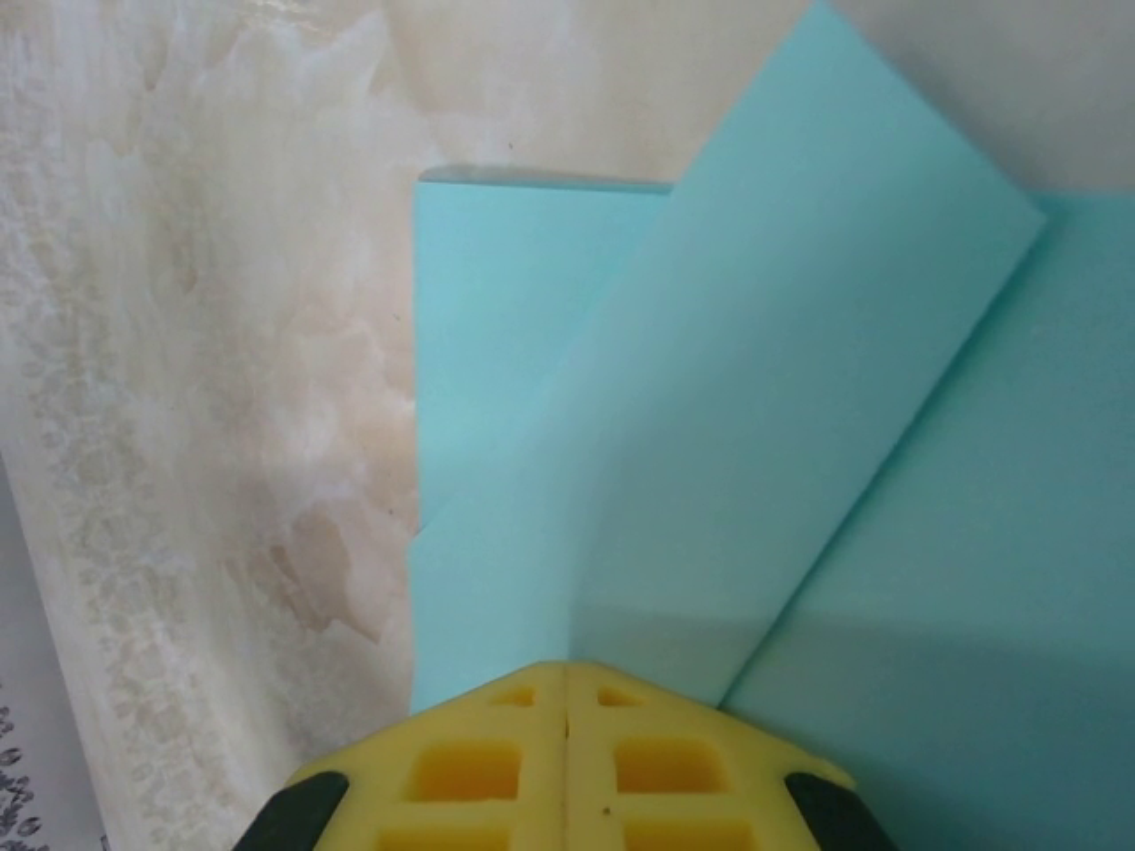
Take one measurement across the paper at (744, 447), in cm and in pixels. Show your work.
Physical size: about 3.4 cm
Opposite edges: (581, 328), (841, 519)
Size in the image = sqrt((841 - 581)^2 + (519 - 328)^2) = 323 px
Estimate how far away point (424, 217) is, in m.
0.094
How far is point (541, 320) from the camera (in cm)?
8.2
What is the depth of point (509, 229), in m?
0.083
